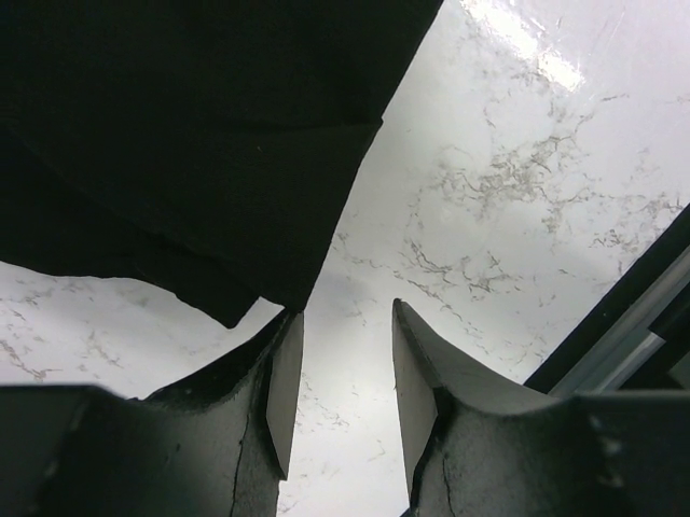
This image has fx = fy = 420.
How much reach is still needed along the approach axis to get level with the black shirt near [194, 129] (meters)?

0.040

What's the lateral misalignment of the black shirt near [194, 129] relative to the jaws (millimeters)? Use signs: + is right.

-50

